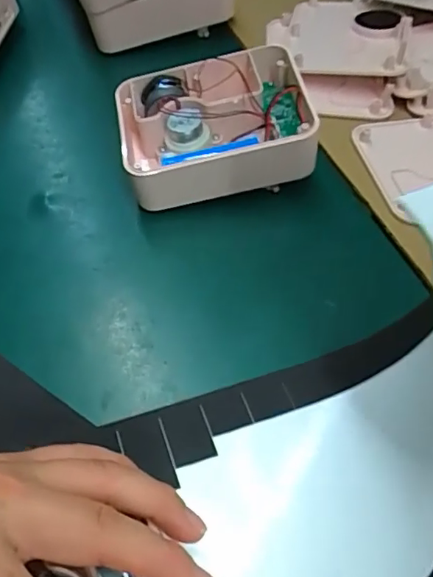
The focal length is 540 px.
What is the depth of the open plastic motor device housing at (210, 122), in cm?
37.7
